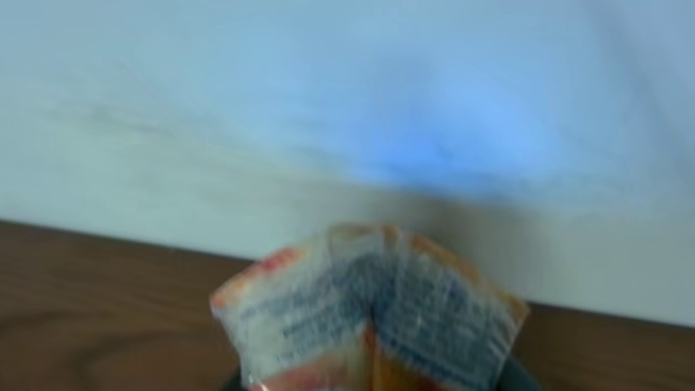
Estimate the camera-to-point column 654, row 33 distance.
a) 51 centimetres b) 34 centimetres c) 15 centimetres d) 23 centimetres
c
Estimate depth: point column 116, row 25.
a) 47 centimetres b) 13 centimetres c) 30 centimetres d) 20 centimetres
d
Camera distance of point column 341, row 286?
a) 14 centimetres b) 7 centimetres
b
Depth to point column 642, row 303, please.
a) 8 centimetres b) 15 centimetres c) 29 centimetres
c
